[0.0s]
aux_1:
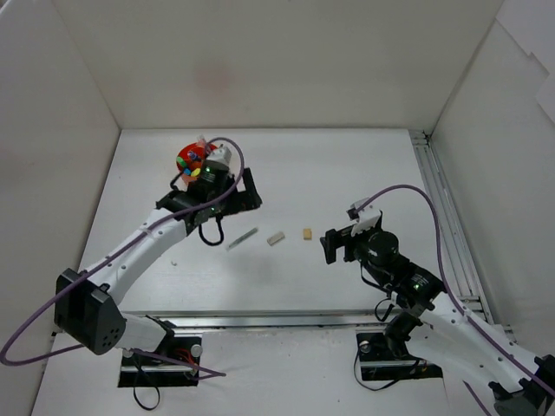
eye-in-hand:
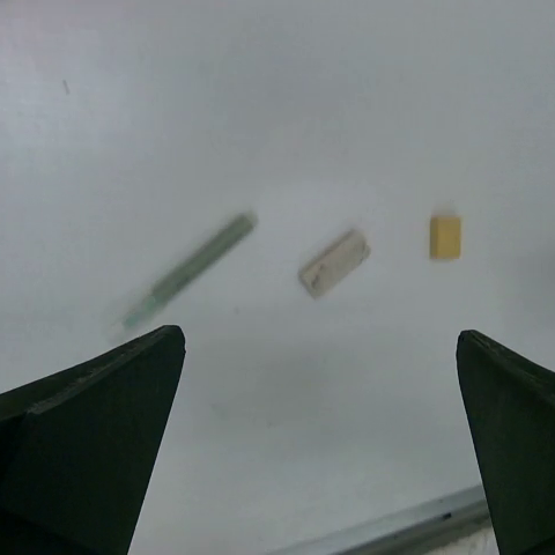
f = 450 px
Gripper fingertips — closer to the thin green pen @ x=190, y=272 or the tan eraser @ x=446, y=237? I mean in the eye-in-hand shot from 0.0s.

The thin green pen.

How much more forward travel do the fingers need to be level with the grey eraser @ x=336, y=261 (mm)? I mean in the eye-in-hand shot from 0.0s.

Roughly 145 millimeters.

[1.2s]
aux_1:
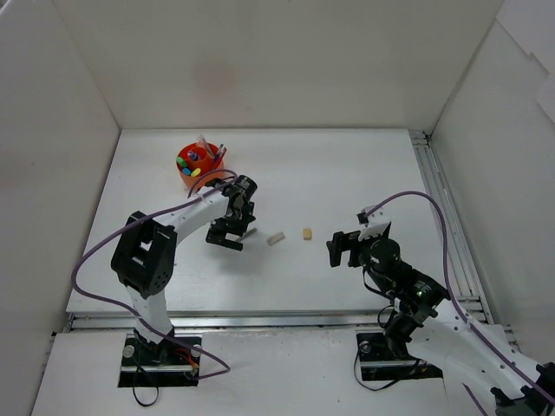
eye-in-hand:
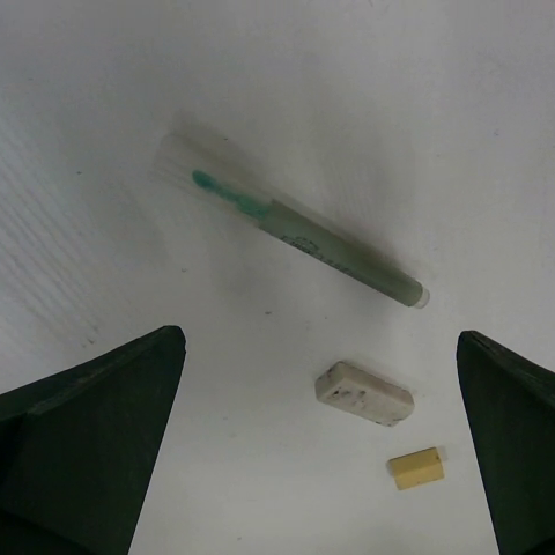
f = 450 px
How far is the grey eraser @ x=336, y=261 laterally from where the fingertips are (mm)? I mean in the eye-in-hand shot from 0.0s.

Right 6 millimeters.

